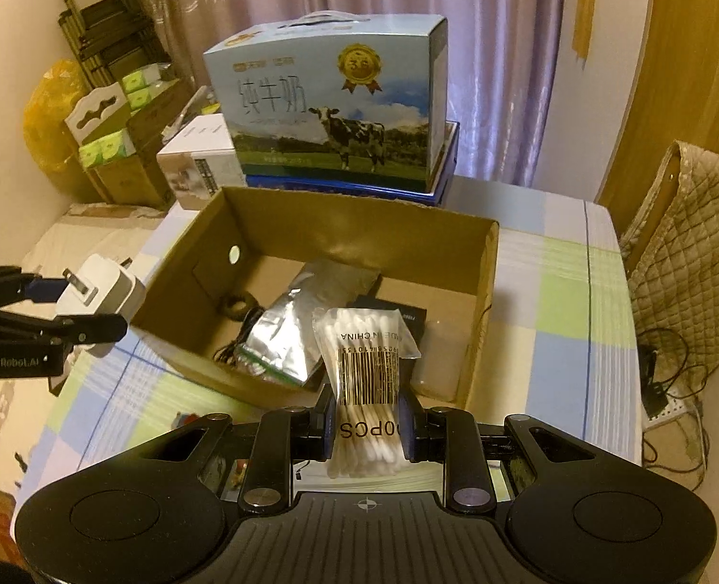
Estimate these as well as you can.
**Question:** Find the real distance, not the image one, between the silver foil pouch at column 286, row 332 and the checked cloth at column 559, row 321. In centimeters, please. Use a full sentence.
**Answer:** Between the silver foil pouch at column 286, row 332 and the checked cloth at column 559, row 321, the distance is 32.8 cm.

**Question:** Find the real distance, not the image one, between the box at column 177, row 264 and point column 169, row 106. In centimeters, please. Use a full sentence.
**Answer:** Between the box at column 177, row 264 and point column 169, row 106, the distance is 107.1 cm.

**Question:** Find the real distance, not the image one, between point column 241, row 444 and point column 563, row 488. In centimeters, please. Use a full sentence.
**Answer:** Between point column 241, row 444 and point column 563, row 488, the distance is 7.7 cm.

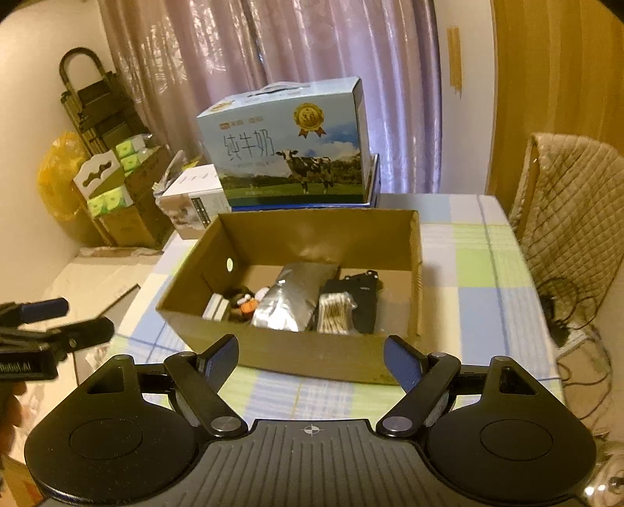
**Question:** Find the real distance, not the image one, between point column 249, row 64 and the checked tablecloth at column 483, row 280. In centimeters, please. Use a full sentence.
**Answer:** Between point column 249, row 64 and the checked tablecloth at column 483, row 280, the distance is 141.9 cm.

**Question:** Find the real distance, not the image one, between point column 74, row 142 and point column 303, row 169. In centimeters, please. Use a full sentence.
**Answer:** Between point column 74, row 142 and point column 303, row 169, the distance is 151.6 cm.

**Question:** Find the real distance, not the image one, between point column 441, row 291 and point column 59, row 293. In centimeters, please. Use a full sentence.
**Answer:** Between point column 441, row 291 and point column 59, row 293, the distance is 171.7 cm.

